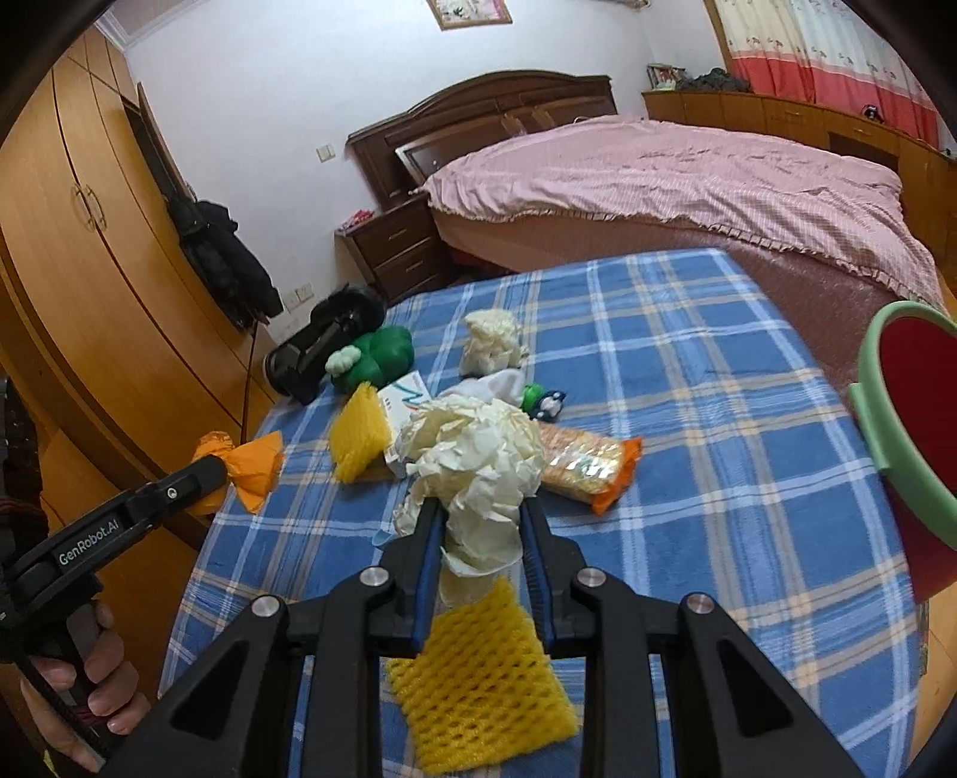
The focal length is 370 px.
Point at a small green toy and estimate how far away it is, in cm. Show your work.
Position in the image: (380, 358)
Edges: (332, 381), (412, 341)
Apparent size = sqrt((412 - 332)**2 + (381 - 341)**2) = 89 px
Physical size ~ 9.0 cm
Depth = focal length * physical size / apparent size = 370 * 9.0 / 89 = 37.4 cm
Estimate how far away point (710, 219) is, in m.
0.585
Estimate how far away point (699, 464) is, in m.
0.185
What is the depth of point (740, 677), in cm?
4.3
